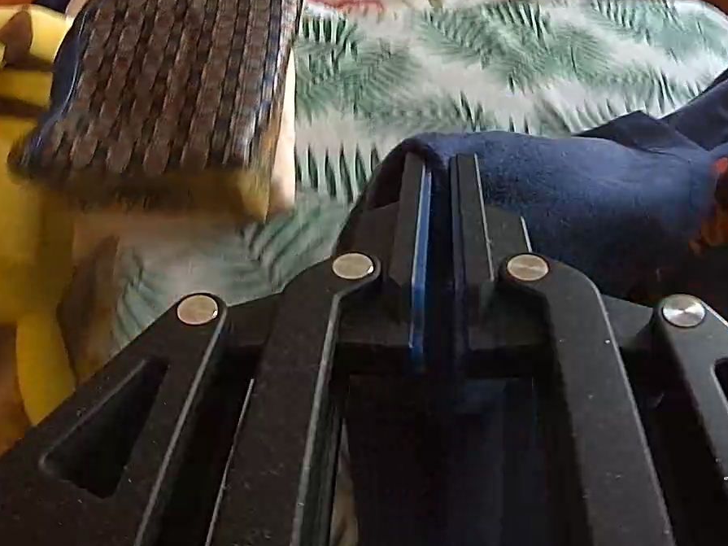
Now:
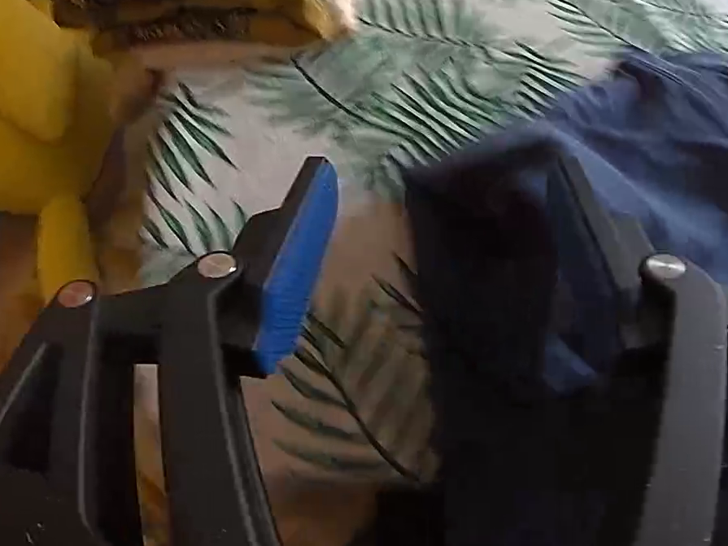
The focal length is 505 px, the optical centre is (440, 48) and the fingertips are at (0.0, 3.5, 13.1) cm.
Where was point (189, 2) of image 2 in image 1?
[129, 183]
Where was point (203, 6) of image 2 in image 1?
[144, 186]
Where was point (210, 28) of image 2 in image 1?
[153, 204]
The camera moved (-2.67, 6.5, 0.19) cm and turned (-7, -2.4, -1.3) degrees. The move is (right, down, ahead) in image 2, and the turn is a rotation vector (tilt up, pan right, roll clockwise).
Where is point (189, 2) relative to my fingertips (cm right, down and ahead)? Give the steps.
Same point in image 1: (129, 183)
Lens distortion: too large to triangulate
Depth: about 24.1 cm
Right of the camera: about -13.2 cm
Down from the camera: about -2.4 cm
Offset = (right, down, depth) - fingertips = (-13.2, -2.4, 24.1) - (0.0, 3.5, 13.1) = (-13.2, -5.9, 11.0) cm
If I closed now, would that point be between the fingertips? no
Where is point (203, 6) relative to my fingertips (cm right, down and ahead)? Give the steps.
Same point in image 1: (144, 186)
Lens distortion: too large to triangulate
Depth: about 24.6 cm
Right of the camera: about -12.6 cm
Down from the camera: about -2.3 cm
Offset = (right, down, depth) - fingertips = (-12.6, -2.3, 24.6) - (0.0, 3.5, 13.1) = (-12.6, -5.8, 11.5) cm
If I closed now, would that point be between the fingertips? no
